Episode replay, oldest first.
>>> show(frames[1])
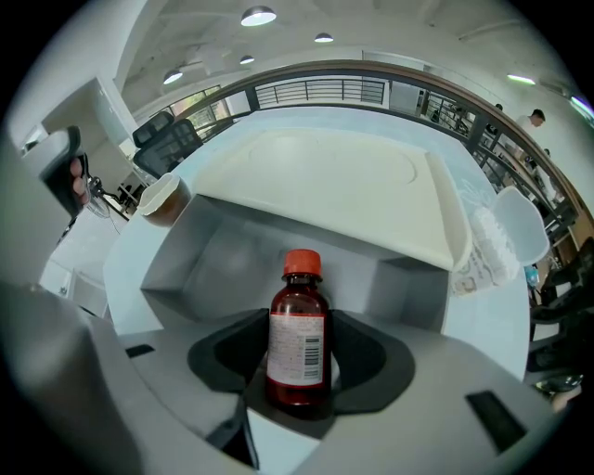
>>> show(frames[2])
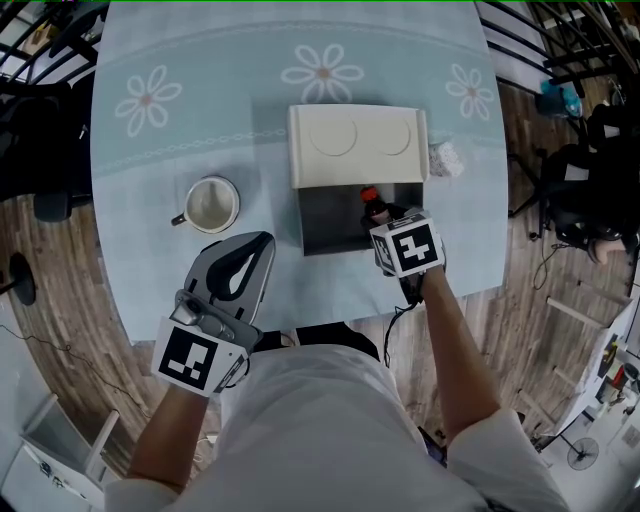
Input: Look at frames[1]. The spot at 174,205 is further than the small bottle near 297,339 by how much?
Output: 132 millimeters
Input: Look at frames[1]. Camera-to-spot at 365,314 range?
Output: 108 millimeters
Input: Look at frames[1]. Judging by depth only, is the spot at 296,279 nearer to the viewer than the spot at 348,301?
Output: yes
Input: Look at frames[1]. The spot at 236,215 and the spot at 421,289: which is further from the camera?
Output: the spot at 236,215
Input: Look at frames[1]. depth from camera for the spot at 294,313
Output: 66 millimeters
